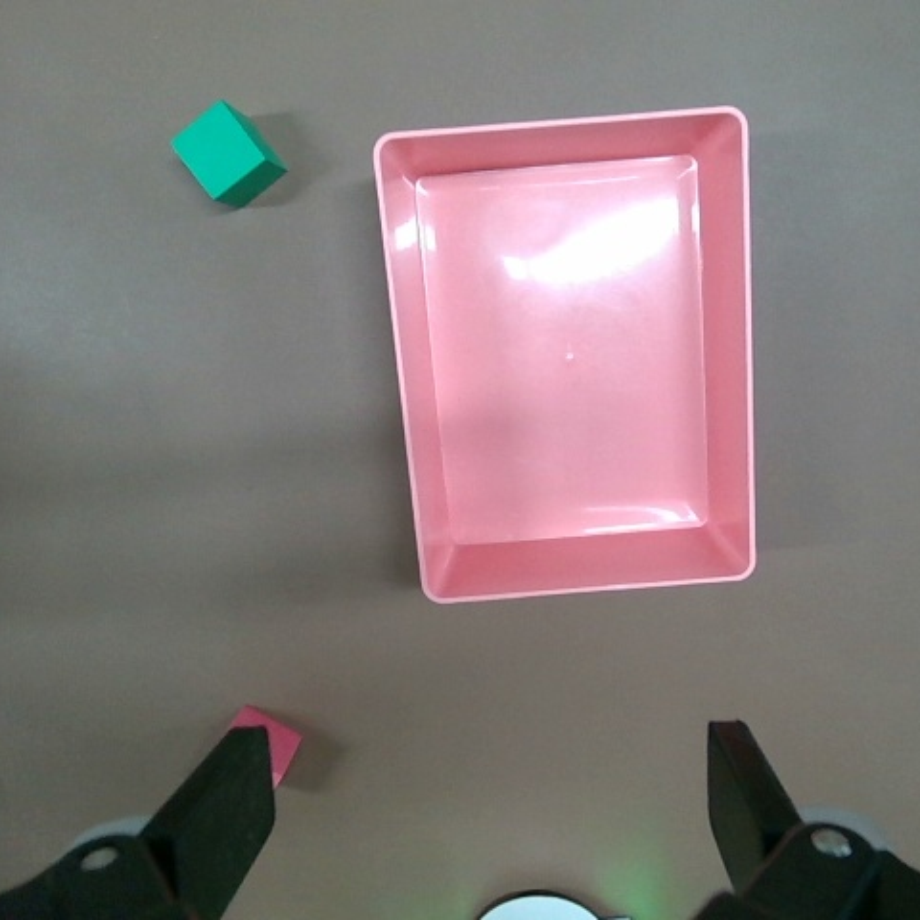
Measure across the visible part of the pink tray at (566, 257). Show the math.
Real size ≈ 32.4 cm
Opposite edges: (559, 122), (595, 588)
Apparent size = √((595 - 559)² + (588 - 122)²) = 467 px
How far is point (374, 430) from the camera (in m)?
0.609
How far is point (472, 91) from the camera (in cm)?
55.2
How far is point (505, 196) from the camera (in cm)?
56.9
